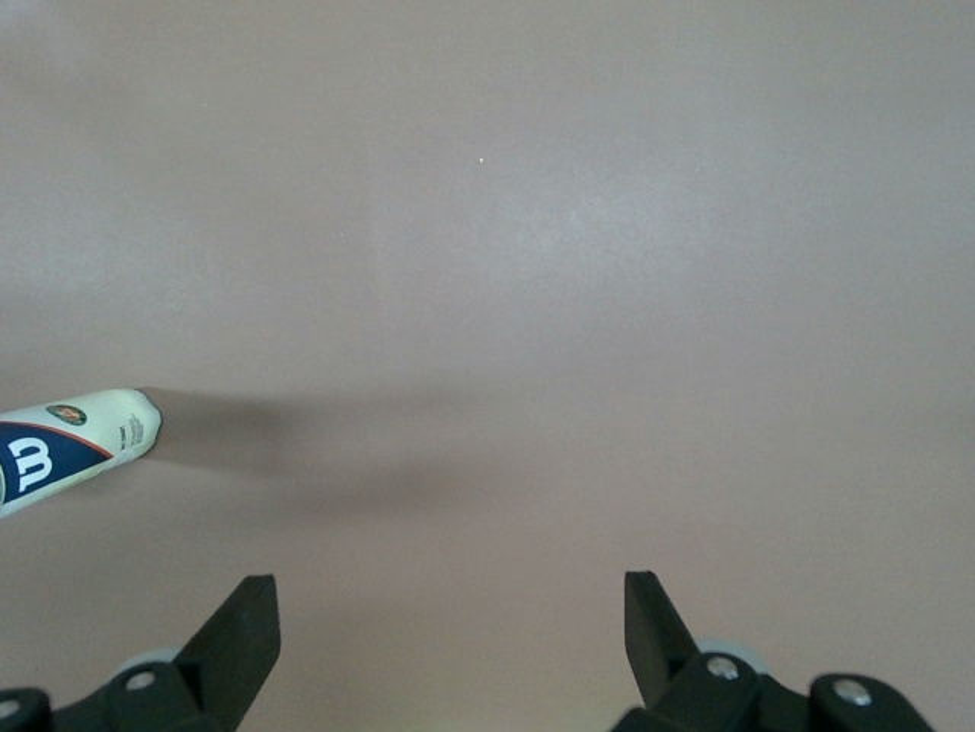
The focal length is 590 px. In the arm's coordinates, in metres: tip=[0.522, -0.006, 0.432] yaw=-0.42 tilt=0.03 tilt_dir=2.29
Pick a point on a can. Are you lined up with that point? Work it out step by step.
Can: at (69, 443)
Spot straight below the gripper: (486, 382)
Offset right in the picture ≈ -0.327 m
Offset up in the picture ≈ -0.026 m
Picture right, in the arm's axes = (cos(yaw), sin(yaw)) = (cos(-0.42), sin(-0.42)) = (0.913, -0.408)
Picture up, in the arm's axes = (-sin(yaw), cos(yaw)) = (0.408, 0.913)
Move = offset right × picture right + offset up × picture up = -0.327 × (0.913, -0.408) + (-0.026) × (0.408, 0.913) = (-0.309, 0.110) m
Goal = tip + move = (0.522, -0.006) + (-0.309, 0.110) = (0.213, 0.104) m
Length of the move = √((-0.309)² + 0.110²) = 0.328 m
Lined up (within 0.02 m)? 0.328 ≥ 0.02, so no
